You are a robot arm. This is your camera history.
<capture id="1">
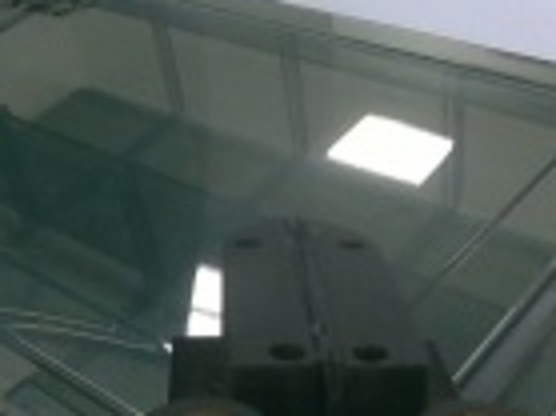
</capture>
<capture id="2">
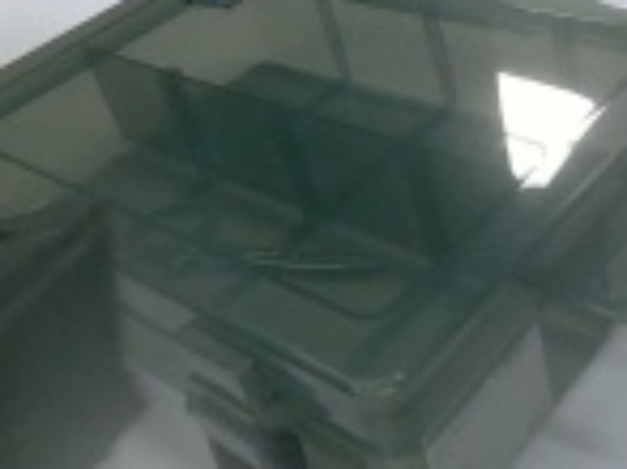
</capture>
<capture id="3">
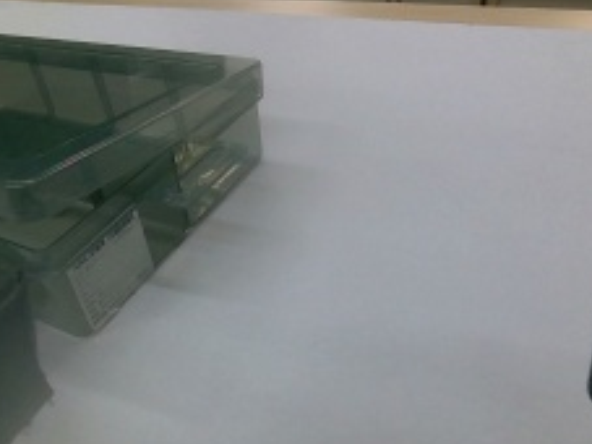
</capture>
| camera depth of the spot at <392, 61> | 0.36 m |
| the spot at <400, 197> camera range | 0.24 m |
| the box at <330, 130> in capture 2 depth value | 0.24 m |
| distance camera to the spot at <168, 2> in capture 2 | 0.33 m |
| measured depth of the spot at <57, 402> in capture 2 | 0.08 m |
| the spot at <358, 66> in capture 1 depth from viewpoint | 0.23 m |
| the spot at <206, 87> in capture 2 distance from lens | 0.27 m |
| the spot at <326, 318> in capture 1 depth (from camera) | 0.09 m |
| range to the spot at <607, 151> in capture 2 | 0.18 m |
